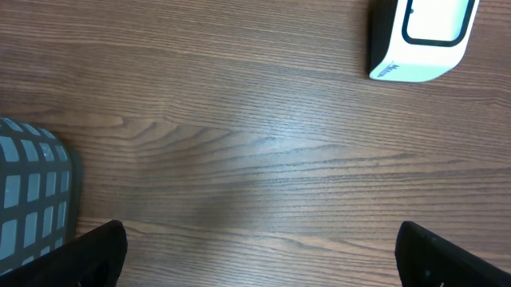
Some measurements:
- Forward distance along the approach axis, fingertips to the scanner @ (423, 36)? I need it in centimetres.
- 23.2cm.
- Would you say the scanner @ (423, 36) is left or right of the gripper?
- Right.
